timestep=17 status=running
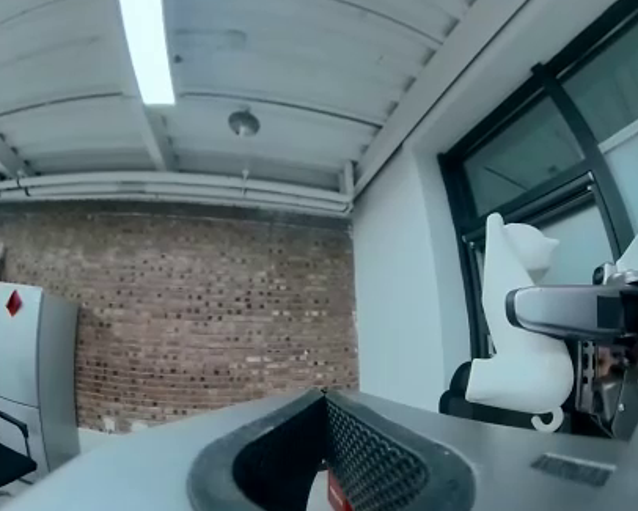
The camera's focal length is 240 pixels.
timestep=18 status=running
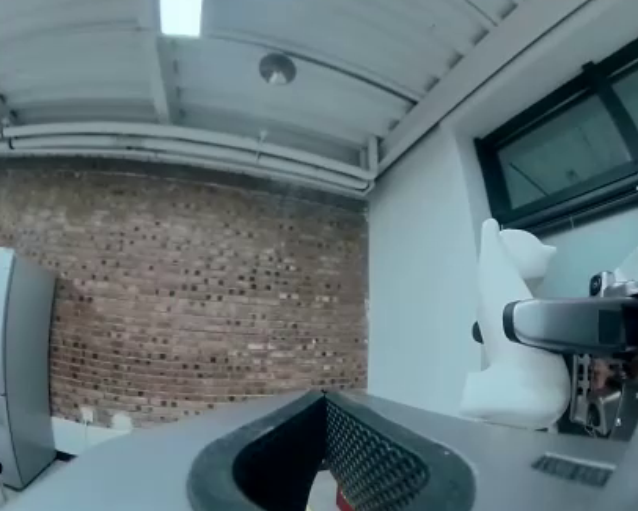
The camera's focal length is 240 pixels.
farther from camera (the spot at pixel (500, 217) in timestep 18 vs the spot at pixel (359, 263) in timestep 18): spot at pixel (359, 263) in timestep 18
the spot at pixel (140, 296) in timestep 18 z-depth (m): 1.46
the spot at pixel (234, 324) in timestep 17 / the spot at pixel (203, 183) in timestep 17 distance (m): 1.22
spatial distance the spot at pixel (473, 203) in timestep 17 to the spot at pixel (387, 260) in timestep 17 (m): 0.78
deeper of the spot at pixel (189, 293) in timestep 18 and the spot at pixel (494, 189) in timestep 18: spot at pixel (189, 293) in timestep 18
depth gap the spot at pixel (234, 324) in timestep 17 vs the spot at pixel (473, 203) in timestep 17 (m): 0.36
